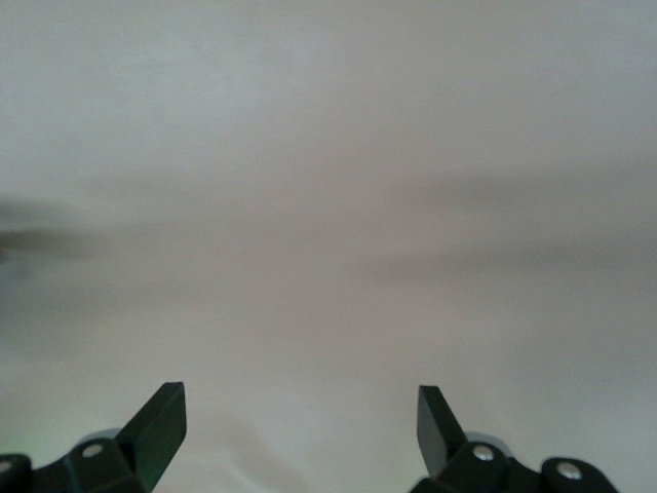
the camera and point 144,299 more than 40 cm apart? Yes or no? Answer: yes
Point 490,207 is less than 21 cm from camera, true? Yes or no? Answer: no
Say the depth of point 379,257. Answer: 51.6 cm
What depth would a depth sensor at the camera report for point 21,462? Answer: 10.5 cm
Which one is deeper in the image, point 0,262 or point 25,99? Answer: point 0,262
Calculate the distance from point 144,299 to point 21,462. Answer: 50.0 cm
